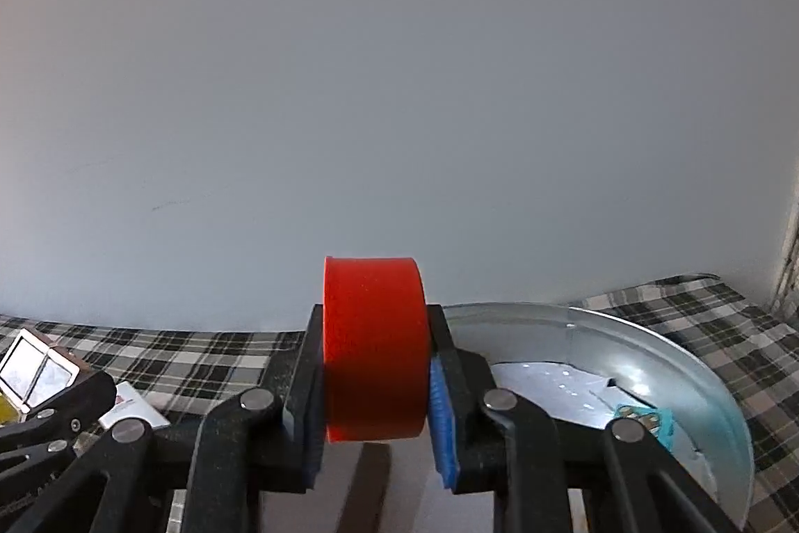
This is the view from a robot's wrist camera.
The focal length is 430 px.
**What's the grasp width for the red tape roll seen at (x=374, y=304)?**
2.4 centimeters

**What is the depth value of the red tape roll seen at (x=374, y=304)?**
9.6 centimeters

